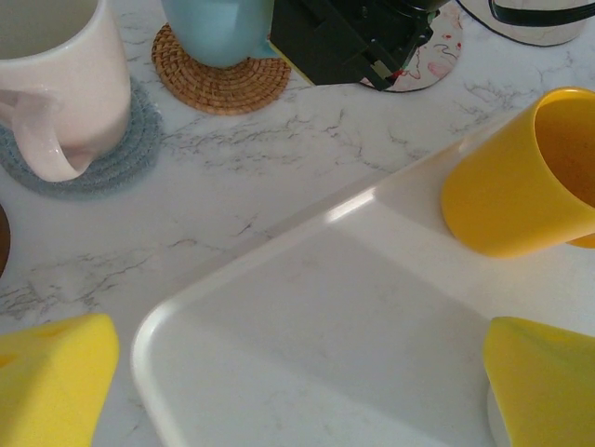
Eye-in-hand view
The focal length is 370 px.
> Sideways adjustment for the tray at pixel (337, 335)? Roughly is fine.
I'd say 24mm to the right.
> How much should the end effector move right or left, up or down, and forward or back to get to the light blue cup at pixel (221, 33)? Roughly is fine.
The fingertips need to go 50mm to the left, 64mm up and 179mm forward.
> What's the lateral misalignment of the yellow cup at pixel (519, 197) relative to the jaws? Roughly is fine.
Maybe 123mm to the right.
> Which way should you move, and how far in each direction, so you point directly at the woven coaster at pixel (240, 88)? Roughly is fine.
Slide 48mm to the left and 24mm up.
> Give me the fingertip distance to the grey coaster at pixel (123, 167). Roughly is fine.
The gap is 199mm.
> To point directly at the tray, which way does the arm need to shift in the wrist camera view, upward or downward?
Nudge it down.
> How far does the hand need to go straight ahead to be even with the tray? Roughly is fine.
Roughly 99mm ahead of the tips.
> What's the along-axis gap between the gripper tips and the woven coaster at pixel (240, 88)? Roughly is fine.
225mm forward.
